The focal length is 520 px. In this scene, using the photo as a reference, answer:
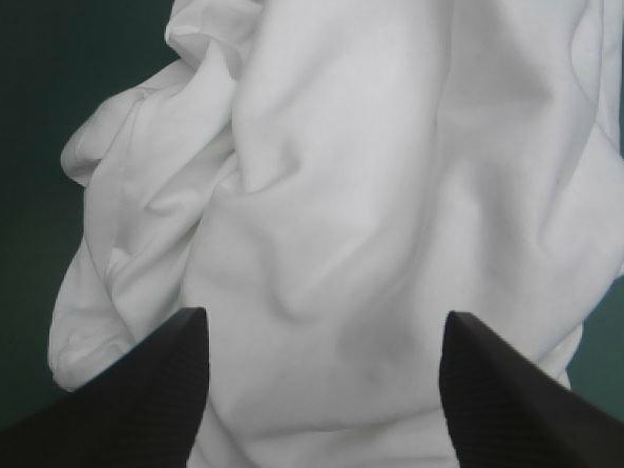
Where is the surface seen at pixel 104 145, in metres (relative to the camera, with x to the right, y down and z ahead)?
(-0.107, -0.046, 0.268)

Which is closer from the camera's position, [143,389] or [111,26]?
[143,389]

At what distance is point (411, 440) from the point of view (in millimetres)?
238

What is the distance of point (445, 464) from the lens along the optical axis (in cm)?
22.9

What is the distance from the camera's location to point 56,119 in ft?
0.897

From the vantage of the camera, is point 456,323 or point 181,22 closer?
point 456,323

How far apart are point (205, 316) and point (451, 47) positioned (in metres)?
0.180

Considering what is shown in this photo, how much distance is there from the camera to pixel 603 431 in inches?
2.92

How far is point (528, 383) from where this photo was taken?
88 mm

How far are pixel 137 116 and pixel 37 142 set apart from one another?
0.056 metres

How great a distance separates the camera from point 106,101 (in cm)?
26.8

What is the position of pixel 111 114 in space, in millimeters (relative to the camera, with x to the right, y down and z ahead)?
(-103, -62, 269)

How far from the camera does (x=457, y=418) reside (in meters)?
0.110

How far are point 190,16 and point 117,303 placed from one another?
0.491 feet

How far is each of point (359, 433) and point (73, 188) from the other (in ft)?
0.608

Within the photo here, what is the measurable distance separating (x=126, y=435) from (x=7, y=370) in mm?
230

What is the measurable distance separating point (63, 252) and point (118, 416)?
214 mm

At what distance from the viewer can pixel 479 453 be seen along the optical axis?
3.90 inches

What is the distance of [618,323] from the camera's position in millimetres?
230

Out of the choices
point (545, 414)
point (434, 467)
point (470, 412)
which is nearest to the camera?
point (545, 414)

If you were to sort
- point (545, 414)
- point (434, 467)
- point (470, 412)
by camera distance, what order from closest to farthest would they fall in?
point (545, 414) → point (470, 412) → point (434, 467)

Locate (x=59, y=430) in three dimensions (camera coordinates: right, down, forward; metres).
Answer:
(-0.034, 0.027, 0.073)

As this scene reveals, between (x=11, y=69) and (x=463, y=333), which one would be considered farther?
(x=11, y=69)
